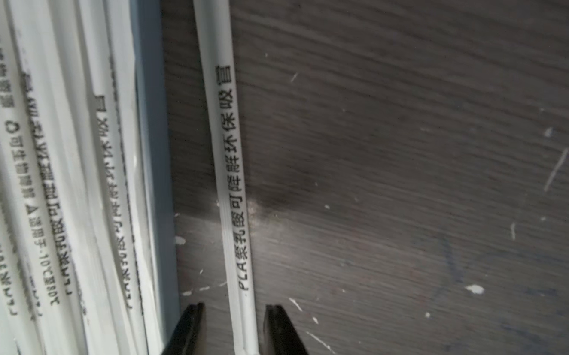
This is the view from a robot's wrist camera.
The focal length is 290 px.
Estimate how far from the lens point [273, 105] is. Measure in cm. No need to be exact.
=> 10 cm
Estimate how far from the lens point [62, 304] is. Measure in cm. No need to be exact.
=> 12 cm
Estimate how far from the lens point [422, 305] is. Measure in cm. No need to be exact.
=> 15 cm
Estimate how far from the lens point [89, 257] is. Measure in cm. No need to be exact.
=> 11 cm
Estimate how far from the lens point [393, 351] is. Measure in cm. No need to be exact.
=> 16 cm
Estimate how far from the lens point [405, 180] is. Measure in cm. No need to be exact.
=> 12 cm
